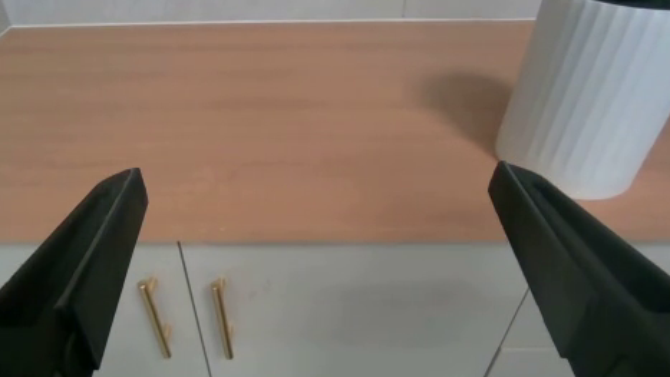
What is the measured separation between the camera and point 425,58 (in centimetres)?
82.6

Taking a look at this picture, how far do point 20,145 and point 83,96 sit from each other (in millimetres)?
140

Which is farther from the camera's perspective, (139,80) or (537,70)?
(139,80)

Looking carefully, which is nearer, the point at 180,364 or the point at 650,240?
the point at 650,240

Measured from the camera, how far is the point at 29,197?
0.474 metres

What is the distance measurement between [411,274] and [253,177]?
8.17 inches

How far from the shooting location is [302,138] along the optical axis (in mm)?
596

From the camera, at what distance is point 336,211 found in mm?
487

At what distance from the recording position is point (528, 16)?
97.8 centimetres

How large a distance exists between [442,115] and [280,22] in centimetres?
44.5

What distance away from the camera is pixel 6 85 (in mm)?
679

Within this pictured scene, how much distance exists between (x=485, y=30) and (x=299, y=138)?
53.2cm

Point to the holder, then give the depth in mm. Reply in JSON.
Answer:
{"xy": [610, 75], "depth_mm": 447}

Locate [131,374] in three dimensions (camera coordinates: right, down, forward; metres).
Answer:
(-0.298, 0.273, 0.648)

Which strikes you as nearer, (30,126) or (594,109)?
(594,109)

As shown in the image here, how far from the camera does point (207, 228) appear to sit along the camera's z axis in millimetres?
454

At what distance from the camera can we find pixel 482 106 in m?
0.689

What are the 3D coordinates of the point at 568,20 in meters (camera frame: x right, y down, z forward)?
(0.209, -0.151, 0.451)
